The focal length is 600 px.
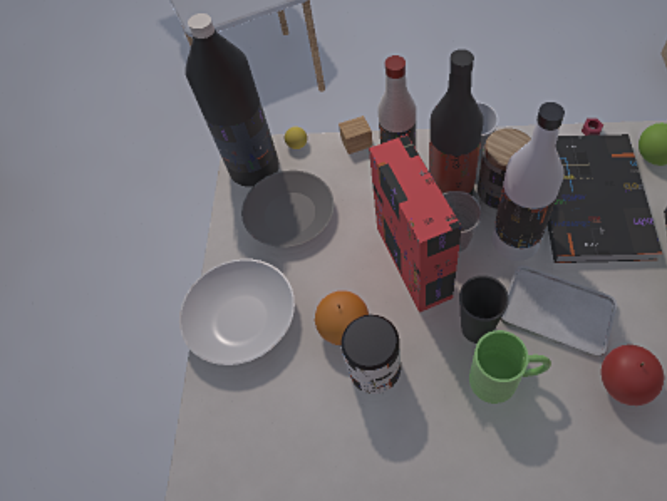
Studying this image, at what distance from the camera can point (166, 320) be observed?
6.502ft

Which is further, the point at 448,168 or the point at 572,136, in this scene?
the point at 572,136

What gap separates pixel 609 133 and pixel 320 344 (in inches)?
24.70

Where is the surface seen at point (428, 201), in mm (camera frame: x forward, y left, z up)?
(738, -118, 61)

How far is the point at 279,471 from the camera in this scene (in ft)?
2.655

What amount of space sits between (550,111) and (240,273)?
1.693ft

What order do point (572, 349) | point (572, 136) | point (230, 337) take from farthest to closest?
point (572, 136)
point (230, 337)
point (572, 349)

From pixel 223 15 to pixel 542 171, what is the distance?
1551mm

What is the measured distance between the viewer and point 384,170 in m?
0.770

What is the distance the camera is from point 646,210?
2.960ft

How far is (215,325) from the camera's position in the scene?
91.8 centimetres

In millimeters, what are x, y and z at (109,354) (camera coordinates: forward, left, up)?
(1950, 671, -312)

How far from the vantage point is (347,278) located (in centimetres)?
93.3

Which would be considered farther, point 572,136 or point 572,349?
point 572,136

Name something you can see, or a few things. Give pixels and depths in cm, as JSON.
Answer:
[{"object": "tray", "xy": [560, 310], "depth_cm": 86.0}, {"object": "box", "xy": [414, 222], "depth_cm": 72.6}, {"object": "bottle", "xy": [456, 129], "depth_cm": 80.1}, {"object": "block", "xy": [356, 134], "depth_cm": 101.8}]

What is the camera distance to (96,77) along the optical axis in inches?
101.08

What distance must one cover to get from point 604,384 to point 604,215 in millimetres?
279

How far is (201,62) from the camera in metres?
0.823
